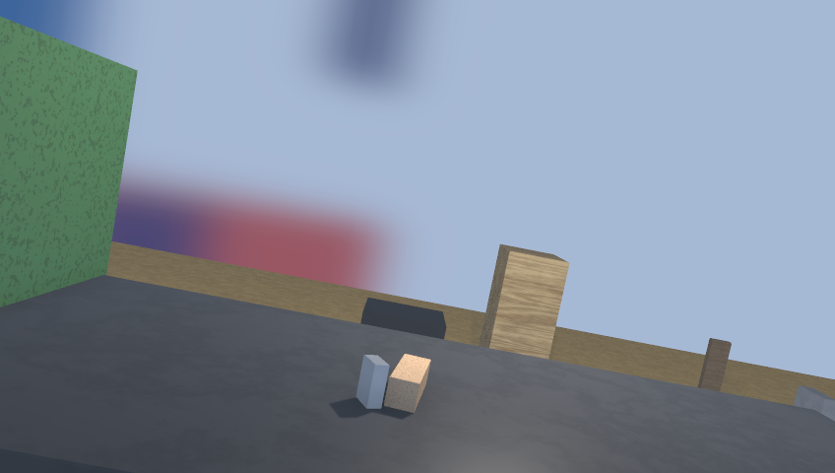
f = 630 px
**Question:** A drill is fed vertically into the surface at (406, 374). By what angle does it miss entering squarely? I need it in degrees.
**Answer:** 1

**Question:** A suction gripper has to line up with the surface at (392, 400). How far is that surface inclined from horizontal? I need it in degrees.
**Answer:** 90

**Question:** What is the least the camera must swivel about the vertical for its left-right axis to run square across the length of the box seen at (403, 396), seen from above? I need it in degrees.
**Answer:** 7

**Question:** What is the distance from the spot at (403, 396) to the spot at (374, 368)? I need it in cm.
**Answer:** 6

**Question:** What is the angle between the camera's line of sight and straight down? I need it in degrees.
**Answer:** 85

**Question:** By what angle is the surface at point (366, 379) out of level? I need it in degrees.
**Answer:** 89

